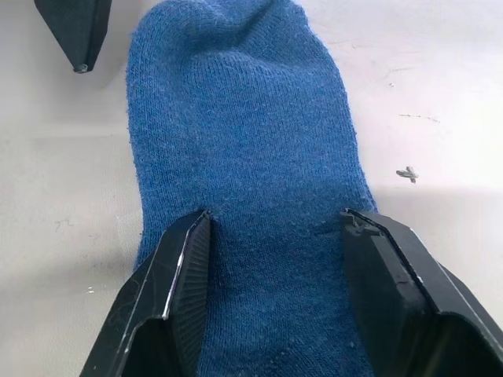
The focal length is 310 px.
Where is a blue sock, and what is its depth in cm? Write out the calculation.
Position in the image: (241, 131)
Edge pixels: (141, 195), (365, 182)
Span in the image = sqrt((365 - 141)**2 + (195 - 182)**2) = 224 px
Real span ~ 7.4 cm
Depth = focal length * real span / span in the image = 310 * 7.4 / 224 = 10.2 cm
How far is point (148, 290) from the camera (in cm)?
6.4
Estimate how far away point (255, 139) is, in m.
0.107
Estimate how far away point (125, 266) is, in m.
0.097
